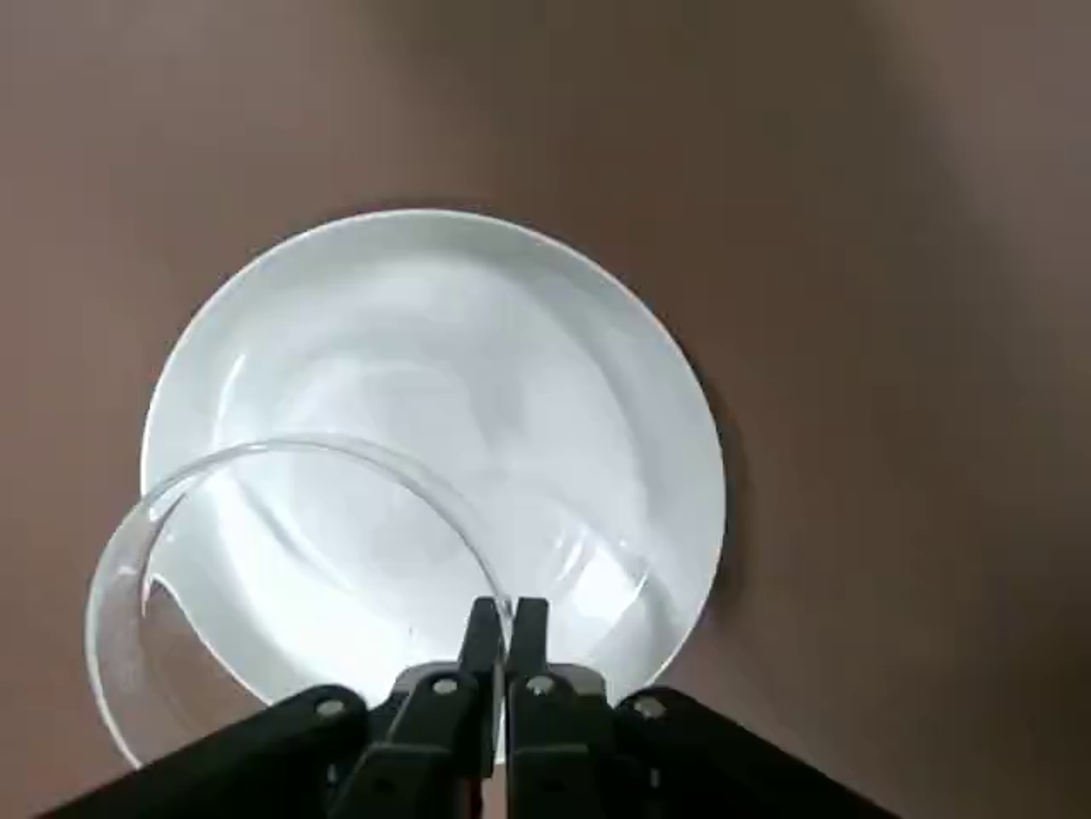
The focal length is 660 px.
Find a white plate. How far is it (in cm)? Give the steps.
Pixel: (456, 340)
Edges: (209, 302), (723, 531)
Apparent size = √((723 − 209)² + (531 − 302)²) = 563 px
Real size ≈ 17.4 cm
Distance from the camera = focal length × real size ÷ apparent size = 660 × 17.4 ÷ 563 = 20.4 cm
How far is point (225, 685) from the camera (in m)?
0.24
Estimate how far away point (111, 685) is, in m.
0.20
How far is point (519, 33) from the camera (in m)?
0.20
